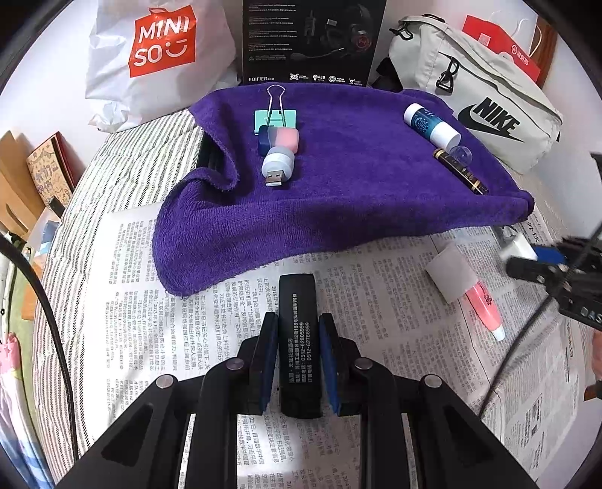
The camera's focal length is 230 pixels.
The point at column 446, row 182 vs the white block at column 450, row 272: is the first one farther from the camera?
Yes.
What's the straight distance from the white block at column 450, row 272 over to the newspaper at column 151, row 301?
19.3 centimetres.
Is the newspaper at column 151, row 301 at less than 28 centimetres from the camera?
Yes.
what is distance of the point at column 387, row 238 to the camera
16.0 centimetres.
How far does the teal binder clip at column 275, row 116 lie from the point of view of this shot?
19.9 centimetres.
